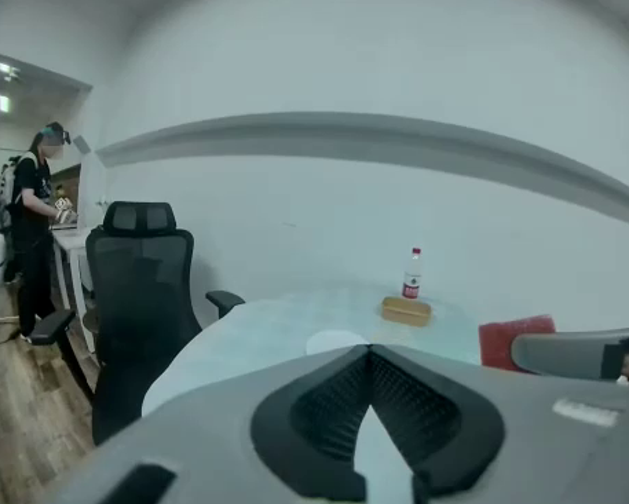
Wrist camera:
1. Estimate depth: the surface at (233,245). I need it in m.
1.192m
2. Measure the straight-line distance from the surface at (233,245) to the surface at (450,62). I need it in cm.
141.3cm
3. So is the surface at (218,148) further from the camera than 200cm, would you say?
nope
